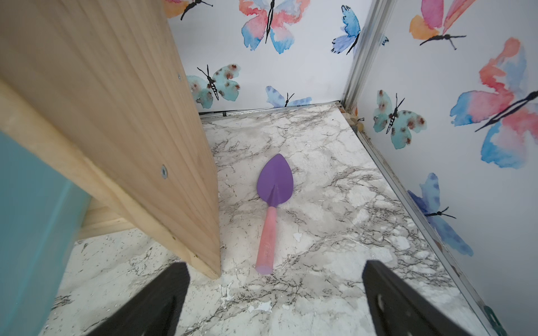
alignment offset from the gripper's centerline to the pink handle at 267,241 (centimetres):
0.6 to the left; 13.5 down
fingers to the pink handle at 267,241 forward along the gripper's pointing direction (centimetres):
14.7
